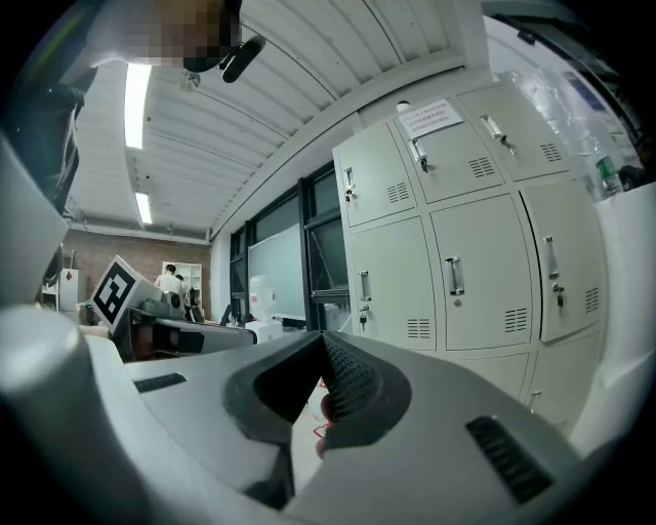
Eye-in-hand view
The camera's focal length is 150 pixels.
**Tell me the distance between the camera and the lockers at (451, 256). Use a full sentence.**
The lockers at (451, 256) appear at a camera distance of 37cm.

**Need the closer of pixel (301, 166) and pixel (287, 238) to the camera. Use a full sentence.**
Of pixel (301, 166) and pixel (287, 238), the lower depth value goes to pixel (301, 166).

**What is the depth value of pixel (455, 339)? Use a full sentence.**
Pixel (455, 339) appears at a camera distance of 34cm.

